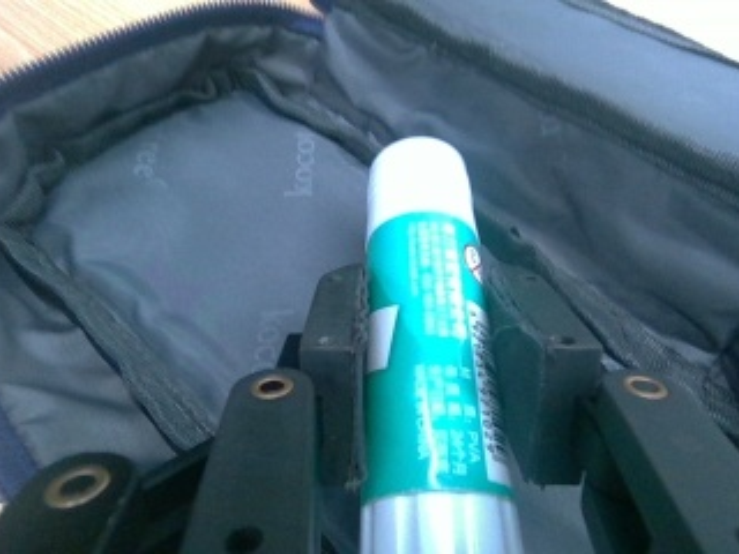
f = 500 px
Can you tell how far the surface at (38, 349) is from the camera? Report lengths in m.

0.113

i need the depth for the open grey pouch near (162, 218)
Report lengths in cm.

14.8

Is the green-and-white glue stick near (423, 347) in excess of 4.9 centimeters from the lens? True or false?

True

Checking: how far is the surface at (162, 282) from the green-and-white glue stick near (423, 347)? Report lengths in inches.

3.3

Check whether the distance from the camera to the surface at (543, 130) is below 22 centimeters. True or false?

True

